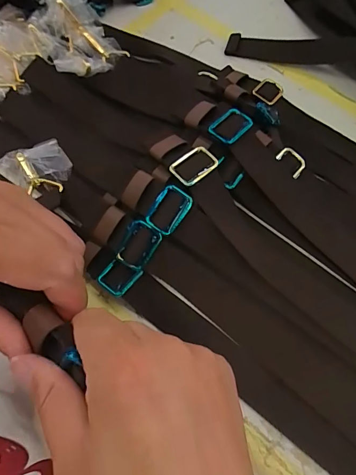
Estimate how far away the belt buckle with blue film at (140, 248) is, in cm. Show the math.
Endpoints: (150, 225), (124, 265)
Actual span ≈ 4.5 cm
Apparent span = sqrt((150 - 124)^2 + (265 - 225)^2) = 48 px
Focal length ≈ 350 px
Distance = focal length * actual span / apparent span = 350 * 4.5 / 48 = 32.8 cm
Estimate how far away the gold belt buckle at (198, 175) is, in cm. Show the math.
Endpoints: (176, 178), (211, 153)
Actual span ≈ 4.2 cm
Apparent span = sqrt((211 - 176)^2 + (178 - 153)^2) = 43 px
Distance = focal length * actual span / apparent span = 350 * 4.2 / 43 = 34.2 cm
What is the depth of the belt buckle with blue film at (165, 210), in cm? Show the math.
Endpoints: (184, 191), (155, 230)
Actual span ≈ 4.6 cm
Apparent span = sqrt((184 - 155)^2 + (230 - 191)^2) = 49 px
Distance = focal length * actual span / apparent span = 350 * 4.6 / 49 = 32.9 cm
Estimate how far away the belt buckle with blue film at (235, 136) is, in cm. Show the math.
Endpoints: (216, 138), (244, 113)
Actual span ≈ 3.8 cm
Apparent span = sqrt((244 - 216)^2 + (138 - 113)^2) = 38 px
Distance = focal length * actual span / apparent span = 350 * 3.8 / 38 = 35.0 cm
